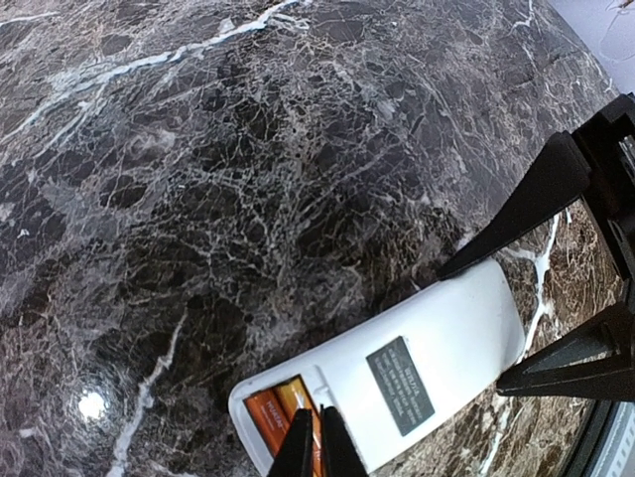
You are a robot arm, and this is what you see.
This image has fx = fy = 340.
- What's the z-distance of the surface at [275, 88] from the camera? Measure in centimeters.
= 15.1
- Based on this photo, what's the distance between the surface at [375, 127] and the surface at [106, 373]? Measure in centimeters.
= 16.1
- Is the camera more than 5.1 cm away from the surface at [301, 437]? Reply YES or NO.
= YES
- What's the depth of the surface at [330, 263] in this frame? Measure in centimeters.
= 13.8
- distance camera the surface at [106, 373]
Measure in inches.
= 4.1
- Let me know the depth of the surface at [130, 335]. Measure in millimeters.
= 111
